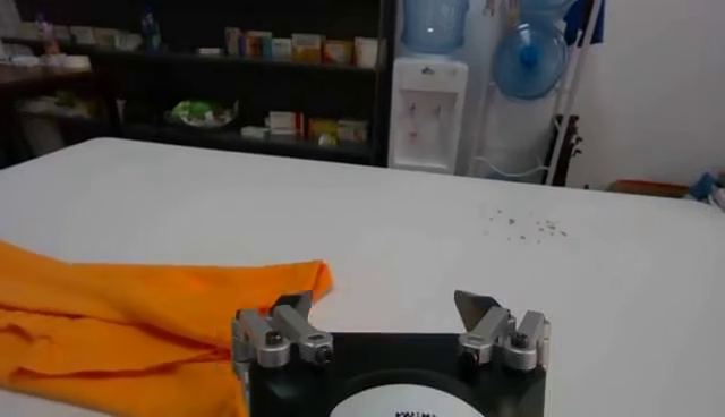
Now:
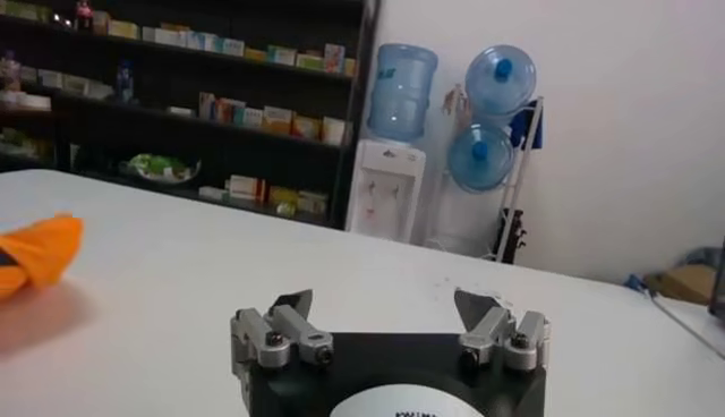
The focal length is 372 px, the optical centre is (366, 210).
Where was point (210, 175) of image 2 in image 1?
[249, 114]
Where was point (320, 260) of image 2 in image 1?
[370, 202]
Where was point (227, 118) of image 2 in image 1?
[256, 52]
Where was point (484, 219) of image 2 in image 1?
[534, 129]
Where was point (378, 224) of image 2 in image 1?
[422, 147]
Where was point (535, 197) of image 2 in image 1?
[592, 99]
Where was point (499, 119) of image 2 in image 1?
[550, 14]
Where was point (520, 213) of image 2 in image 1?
[575, 119]
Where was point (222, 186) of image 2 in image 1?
[263, 124]
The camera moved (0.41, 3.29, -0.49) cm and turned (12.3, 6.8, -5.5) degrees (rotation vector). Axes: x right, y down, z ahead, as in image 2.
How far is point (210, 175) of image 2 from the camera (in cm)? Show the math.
Same point in image 1: (249, 114)
Lens distortion: small
Corrected for the turn = (249, 114) rotated by (-12.3, -6.8, 5.5) degrees = (210, 181)
Shift in y = 181 - 175 = 6 px, too small to triangulate
Depth by eye ≈ 208.5 cm
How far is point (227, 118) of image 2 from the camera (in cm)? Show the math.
Same point in image 1: (256, 52)
Lens distortion: small
Corrected for the turn = (256, 52) rotated by (-12.3, -6.8, 5.5) degrees = (227, 124)
Shift in y = 124 - 118 = 6 px, too small to triangulate
Depth by eye ≈ 195.0 cm
